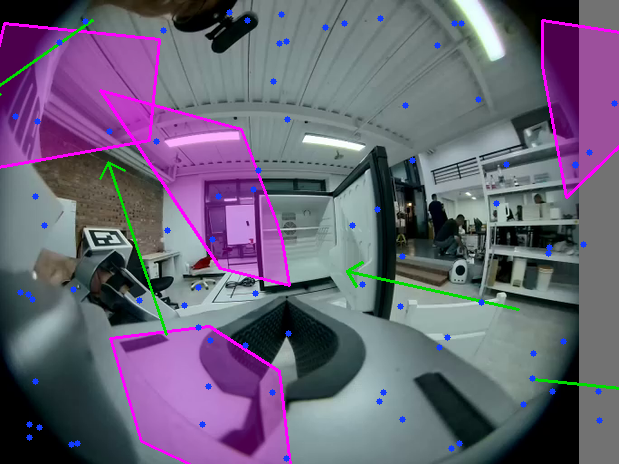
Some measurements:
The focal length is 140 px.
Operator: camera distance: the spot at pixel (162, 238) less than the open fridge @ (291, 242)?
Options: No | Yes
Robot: No
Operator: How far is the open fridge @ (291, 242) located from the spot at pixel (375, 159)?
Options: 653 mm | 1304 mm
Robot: 653 mm
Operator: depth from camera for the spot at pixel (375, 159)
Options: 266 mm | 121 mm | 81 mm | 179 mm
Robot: 266 mm
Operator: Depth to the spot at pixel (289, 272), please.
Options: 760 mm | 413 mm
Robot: 760 mm
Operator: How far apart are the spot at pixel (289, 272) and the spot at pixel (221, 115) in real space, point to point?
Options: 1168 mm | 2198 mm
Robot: 2198 mm
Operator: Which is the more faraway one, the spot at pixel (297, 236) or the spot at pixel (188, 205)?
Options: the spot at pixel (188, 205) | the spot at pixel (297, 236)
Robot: the spot at pixel (188, 205)
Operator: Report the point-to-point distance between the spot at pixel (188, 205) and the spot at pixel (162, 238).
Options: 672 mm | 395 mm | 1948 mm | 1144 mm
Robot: 1144 mm
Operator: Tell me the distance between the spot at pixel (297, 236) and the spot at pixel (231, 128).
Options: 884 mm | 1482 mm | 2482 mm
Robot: 2482 mm
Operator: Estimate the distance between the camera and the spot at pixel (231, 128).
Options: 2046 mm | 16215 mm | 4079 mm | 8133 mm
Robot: 2046 mm
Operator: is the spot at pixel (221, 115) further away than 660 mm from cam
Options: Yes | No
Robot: Yes
